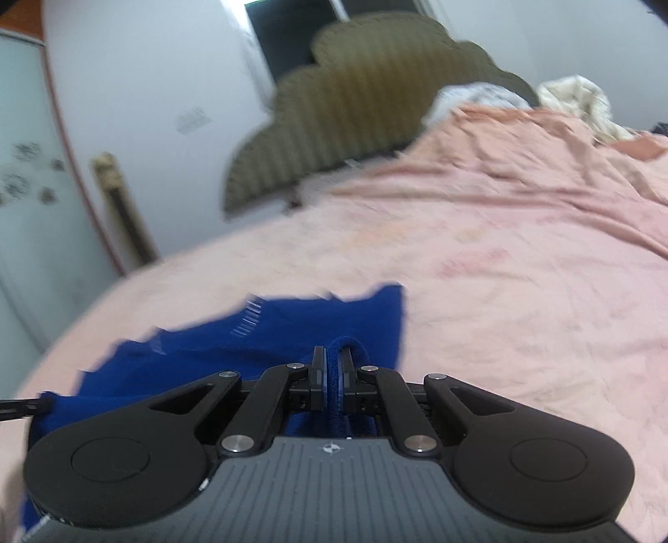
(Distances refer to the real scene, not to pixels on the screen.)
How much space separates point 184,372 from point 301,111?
4.671ft

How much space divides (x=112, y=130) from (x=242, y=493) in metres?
1.860

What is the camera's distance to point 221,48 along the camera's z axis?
1.206m

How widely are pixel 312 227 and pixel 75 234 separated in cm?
140.7

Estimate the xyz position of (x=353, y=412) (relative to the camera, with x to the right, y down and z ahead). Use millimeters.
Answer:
(7, 42, 91)

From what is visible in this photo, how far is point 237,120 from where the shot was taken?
1.373 metres

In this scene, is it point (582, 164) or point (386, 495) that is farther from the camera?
point (582, 164)

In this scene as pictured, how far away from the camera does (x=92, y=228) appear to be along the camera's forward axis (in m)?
1.353

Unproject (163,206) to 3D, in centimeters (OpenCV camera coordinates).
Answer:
(-89.0, -38.3, 145.4)

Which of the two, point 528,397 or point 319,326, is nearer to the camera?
point 528,397

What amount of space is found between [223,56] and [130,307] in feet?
4.500

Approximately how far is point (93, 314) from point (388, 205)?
0.777m

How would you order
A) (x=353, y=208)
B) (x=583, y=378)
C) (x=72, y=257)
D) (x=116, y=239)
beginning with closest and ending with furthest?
(x=583, y=378)
(x=353, y=208)
(x=72, y=257)
(x=116, y=239)

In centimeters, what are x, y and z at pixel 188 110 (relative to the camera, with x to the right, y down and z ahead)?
(-72.9, -86.2, 129.8)

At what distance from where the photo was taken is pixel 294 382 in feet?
0.313

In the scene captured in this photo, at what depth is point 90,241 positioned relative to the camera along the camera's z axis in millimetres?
1309

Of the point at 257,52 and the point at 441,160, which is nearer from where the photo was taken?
the point at 441,160

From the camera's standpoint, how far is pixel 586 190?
0.987 ft

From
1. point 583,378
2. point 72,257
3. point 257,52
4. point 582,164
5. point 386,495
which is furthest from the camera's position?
point 257,52

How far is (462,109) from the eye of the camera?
25.81 inches

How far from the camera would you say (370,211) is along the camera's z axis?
56.6 cm

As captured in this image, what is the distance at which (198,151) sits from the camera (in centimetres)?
138.9

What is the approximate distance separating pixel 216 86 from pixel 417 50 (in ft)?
3.577
